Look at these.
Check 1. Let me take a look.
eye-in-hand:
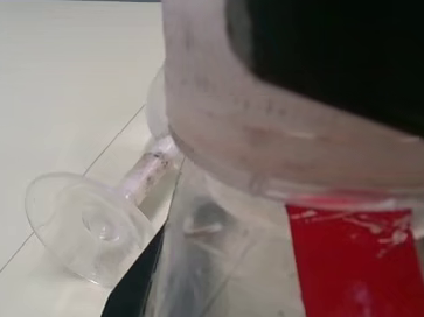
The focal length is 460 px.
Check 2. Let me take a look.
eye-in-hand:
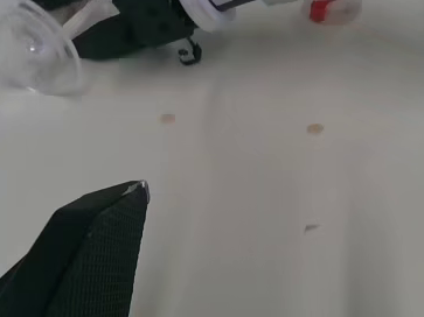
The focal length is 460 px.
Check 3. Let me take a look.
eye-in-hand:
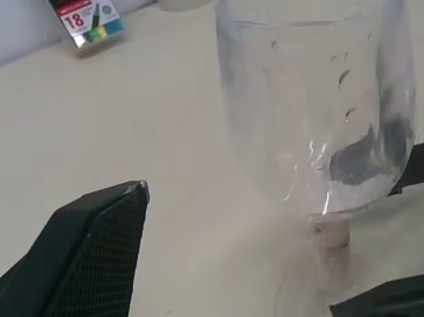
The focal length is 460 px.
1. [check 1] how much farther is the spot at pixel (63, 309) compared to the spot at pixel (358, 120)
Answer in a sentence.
Along the optical axis, the spot at pixel (63, 309) is offset behind the spot at pixel (358, 120) by 6.3 inches.
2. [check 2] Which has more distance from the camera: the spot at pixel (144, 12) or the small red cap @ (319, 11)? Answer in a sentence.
Of the small red cap @ (319, 11) and the spot at pixel (144, 12), the one sitting further away is the small red cap @ (319, 11).
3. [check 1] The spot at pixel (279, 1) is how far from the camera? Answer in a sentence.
The estimated depth of the spot at pixel (279, 1) from the camera is 2.1 inches.
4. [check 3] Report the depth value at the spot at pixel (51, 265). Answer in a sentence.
Measured from the camera, the spot at pixel (51, 265) is 2.7 inches away.
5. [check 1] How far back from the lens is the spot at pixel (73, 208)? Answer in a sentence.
The spot at pixel (73, 208) sits 9.7 inches from the camera.
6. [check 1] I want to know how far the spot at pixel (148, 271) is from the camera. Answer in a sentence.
The picture puts the spot at pixel (148, 271) at a depth of 3.0 inches.
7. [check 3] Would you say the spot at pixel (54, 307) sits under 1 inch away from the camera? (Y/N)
N
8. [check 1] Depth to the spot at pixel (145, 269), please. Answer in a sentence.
In camera coordinates, the spot at pixel (145, 269) has a depth of 3.0 inches.
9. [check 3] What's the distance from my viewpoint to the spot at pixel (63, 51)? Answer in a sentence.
In camera coordinates, the spot at pixel (63, 51) has a depth of 24.3 inches.
